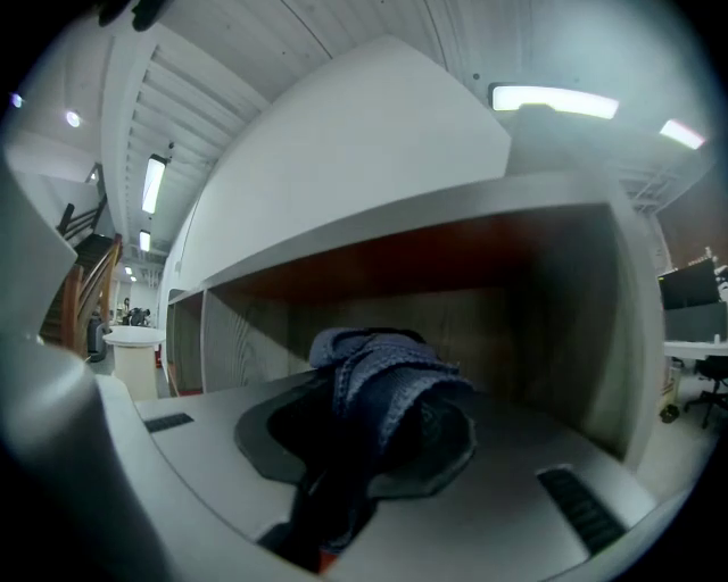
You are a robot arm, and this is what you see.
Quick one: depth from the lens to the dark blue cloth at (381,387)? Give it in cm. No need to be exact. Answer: Approx. 8cm
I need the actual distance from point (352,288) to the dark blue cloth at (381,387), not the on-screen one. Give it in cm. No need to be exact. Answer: Approx. 8cm
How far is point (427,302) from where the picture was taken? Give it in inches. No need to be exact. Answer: Approx. 7in
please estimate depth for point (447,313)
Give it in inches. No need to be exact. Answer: Approx. 6in
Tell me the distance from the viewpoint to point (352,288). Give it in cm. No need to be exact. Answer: Approx. 14cm
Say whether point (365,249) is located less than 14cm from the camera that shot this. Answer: Yep
